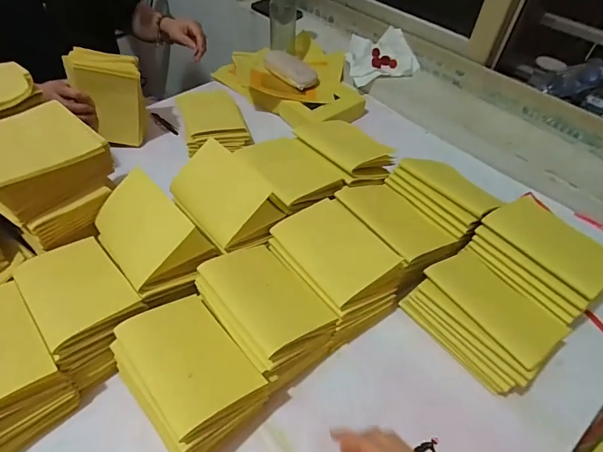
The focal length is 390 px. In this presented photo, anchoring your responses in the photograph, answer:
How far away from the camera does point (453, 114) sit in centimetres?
87.4

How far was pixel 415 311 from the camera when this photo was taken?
0.585 meters

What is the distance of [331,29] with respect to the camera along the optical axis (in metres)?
1.129

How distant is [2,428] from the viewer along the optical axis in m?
0.419

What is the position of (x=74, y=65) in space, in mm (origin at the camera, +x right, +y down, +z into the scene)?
(-421, -298, 701)

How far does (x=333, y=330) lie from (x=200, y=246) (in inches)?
8.38

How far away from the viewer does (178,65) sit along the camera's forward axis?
1854 millimetres

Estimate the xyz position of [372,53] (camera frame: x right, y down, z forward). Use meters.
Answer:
(0.179, -0.442, 1.025)

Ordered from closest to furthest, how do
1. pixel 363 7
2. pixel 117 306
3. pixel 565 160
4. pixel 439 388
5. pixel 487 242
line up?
pixel 117 306
pixel 439 388
pixel 487 242
pixel 565 160
pixel 363 7

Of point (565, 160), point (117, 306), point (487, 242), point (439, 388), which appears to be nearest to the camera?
point (117, 306)

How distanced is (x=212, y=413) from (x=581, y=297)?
47.6cm

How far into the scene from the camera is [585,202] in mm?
756

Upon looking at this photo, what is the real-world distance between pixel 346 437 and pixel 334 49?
947 mm

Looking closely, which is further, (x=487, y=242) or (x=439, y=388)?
(x=487, y=242)

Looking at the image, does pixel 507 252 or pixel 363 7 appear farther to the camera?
pixel 363 7

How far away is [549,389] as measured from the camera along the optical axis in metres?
0.547

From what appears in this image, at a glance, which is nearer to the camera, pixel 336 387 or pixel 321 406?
pixel 321 406

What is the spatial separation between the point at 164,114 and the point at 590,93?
920mm

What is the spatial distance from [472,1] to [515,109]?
0.239 metres

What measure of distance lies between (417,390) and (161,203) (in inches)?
18.27

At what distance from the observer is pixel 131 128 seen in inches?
31.61

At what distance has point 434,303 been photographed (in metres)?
0.556

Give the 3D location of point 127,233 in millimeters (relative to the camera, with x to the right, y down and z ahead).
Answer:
(-267, 11, 585)
